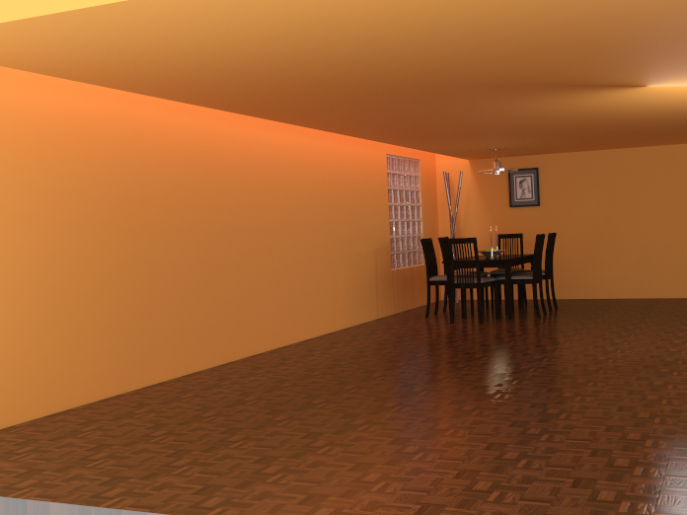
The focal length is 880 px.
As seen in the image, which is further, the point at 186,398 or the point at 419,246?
the point at 419,246

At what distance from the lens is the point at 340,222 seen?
322 inches

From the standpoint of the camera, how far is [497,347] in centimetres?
648

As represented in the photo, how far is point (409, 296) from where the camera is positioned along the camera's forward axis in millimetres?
9815

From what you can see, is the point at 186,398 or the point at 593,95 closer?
the point at 186,398

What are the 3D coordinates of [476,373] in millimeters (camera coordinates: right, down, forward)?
(818, 714, 5404)

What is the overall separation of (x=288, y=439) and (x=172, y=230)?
2283 millimetres

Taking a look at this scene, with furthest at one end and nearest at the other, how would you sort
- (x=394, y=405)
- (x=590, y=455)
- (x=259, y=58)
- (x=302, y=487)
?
(x=394, y=405) > (x=259, y=58) > (x=590, y=455) > (x=302, y=487)

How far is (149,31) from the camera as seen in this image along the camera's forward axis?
11.0 ft

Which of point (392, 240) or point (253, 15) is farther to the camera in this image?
point (392, 240)

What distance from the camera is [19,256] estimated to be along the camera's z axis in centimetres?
455

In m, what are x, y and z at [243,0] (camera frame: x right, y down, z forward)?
(-0.34, -0.88, 2.97)

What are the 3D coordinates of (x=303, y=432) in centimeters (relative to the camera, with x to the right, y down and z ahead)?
(-18, 80, 403)

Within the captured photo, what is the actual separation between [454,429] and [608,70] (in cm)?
213

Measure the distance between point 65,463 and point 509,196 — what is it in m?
7.63

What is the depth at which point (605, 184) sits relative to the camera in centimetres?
1000

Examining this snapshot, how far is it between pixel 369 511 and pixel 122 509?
0.85 meters

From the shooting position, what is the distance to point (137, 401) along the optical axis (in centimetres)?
501

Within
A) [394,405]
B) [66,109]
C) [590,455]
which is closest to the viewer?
[590,455]

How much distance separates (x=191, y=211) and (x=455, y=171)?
538 centimetres

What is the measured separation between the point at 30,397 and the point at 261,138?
9.76 feet

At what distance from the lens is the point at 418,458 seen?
3.49 meters

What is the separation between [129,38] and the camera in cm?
347
